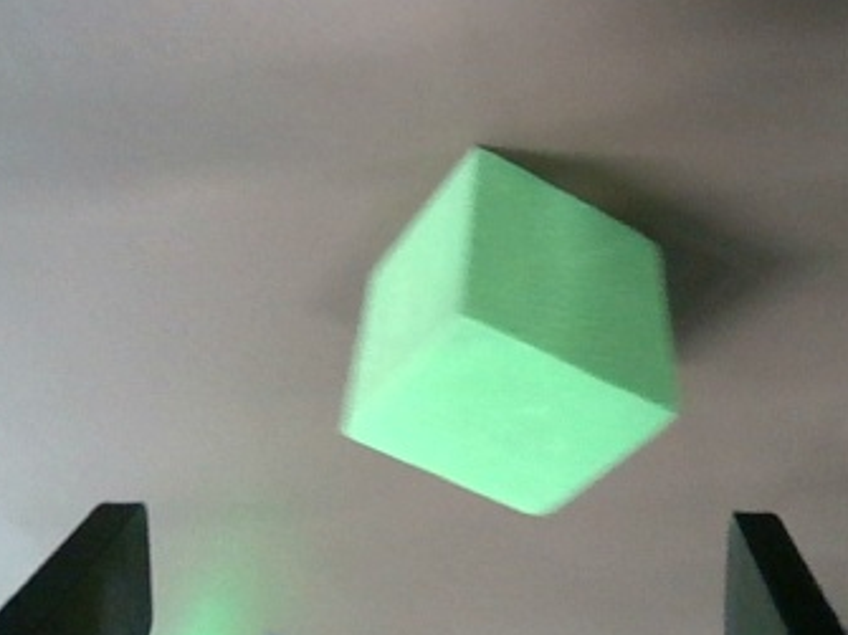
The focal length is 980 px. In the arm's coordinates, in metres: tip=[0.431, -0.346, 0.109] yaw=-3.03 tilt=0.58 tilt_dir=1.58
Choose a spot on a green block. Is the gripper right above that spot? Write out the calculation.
Green block: at (512, 357)
Going straight down, the gripper lands at: (473, 262)
Error right in the picture ≈ 0.009 m
Error up in the picture ≈ -0.015 m
Picture right, in the arm's axes = (cos(yaw), sin(yaw)) = (cos(-3.03), sin(-3.03)) = (-0.994, -0.111)
Picture up, in the arm's axes = (-sin(yaw), cos(yaw)) = (0.111, -0.994)
Move = error right * picture right + error up * picture up = 0.009 * (-0.994, -0.111) + (-0.015) * (0.111, -0.994) = (-0.011, 0.014) m
Target = tip + move = (0.431, -0.346) + (-0.011, 0.014) = (0.420, -0.332) m
Length of the move = sqrt((-0.011)^2 + 0.014^2) = 0.018 m
Lined up (within 0.02 m)? 0.018 < 0.02, so yes
